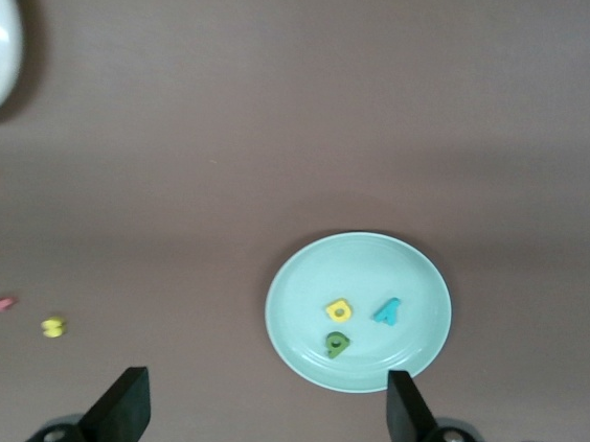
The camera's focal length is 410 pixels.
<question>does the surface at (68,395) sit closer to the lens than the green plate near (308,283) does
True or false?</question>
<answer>False</answer>
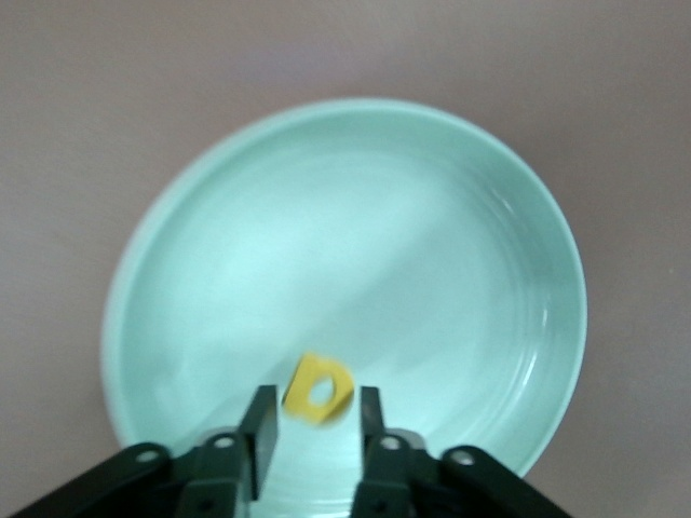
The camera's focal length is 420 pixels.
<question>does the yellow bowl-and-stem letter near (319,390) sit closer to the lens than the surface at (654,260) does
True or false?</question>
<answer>True</answer>
